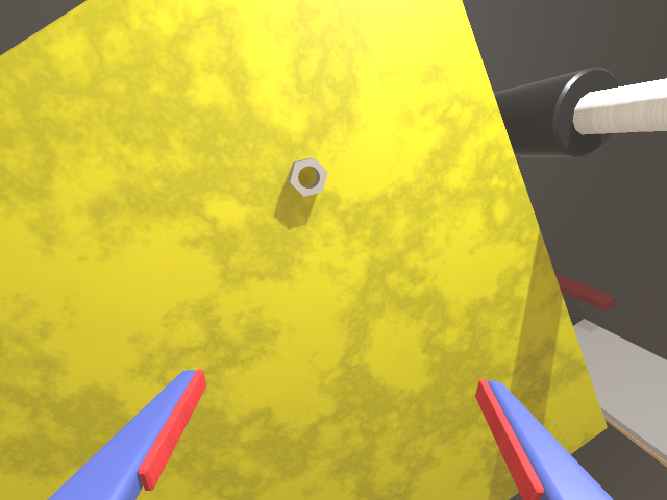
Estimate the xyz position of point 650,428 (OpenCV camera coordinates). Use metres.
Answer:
(1.209, 0.681, 1.178)

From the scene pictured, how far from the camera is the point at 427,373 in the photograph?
0.415 meters

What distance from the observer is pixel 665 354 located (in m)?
1.927

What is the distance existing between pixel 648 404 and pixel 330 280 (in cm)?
165.4

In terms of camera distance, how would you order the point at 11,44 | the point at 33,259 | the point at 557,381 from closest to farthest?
the point at 33,259, the point at 557,381, the point at 11,44

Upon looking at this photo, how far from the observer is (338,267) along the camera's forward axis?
1.114 ft

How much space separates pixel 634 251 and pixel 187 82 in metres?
2.153

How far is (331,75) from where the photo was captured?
0.927 feet

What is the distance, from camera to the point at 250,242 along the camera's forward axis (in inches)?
12.19

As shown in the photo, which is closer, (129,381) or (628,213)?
(129,381)

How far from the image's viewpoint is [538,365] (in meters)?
0.462

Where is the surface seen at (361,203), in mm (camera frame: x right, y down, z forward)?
(29, -49, 325)

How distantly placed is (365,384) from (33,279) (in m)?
0.361

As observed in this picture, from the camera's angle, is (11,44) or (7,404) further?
(11,44)

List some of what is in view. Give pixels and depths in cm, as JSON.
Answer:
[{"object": "nut", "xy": [318, 181], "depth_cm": 29.4}]

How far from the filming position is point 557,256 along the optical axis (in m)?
1.488

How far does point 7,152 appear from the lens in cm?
24.5

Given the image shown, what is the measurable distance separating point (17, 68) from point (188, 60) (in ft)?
0.397
